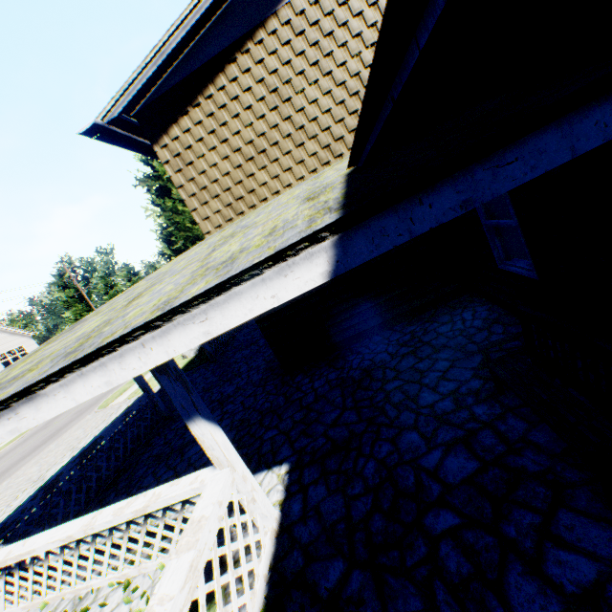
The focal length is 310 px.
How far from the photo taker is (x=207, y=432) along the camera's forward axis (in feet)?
11.1

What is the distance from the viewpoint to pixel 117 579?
14.1 ft

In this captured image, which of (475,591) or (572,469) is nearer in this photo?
(475,591)

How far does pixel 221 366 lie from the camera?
12133 millimetres

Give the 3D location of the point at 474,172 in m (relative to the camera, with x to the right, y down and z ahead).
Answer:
(1.08, -0.85, 1.96)

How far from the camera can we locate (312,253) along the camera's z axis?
219cm

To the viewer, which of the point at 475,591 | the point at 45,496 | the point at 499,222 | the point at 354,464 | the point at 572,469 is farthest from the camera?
the point at 45,496

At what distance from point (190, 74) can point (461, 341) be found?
25.1ft

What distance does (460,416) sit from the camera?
3.98 metres

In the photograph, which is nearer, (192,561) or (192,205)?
(192,561)

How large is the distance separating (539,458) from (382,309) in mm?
4667

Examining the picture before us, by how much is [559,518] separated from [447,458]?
1109 millimetres

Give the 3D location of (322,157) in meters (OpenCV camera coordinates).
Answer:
(0.36, -3.22, 6.63)

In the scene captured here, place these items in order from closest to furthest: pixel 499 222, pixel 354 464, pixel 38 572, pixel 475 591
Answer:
pixel 475 591
pixel 354 464
pixel 499 222
pixel 38 572

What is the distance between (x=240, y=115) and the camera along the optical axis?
258 inches

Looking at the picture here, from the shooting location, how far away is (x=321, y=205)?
281cm

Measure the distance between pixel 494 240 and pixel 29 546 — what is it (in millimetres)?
8068

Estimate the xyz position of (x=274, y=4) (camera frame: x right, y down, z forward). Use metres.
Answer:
(-0.61, -5.87, 5.96)

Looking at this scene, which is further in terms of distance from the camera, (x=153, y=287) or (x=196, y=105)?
(x=196, y=105)

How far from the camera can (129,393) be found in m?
15.9

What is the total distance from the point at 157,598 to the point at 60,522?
5565mm

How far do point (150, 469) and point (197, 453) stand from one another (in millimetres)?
1387

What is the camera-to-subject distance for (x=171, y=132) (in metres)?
6.77
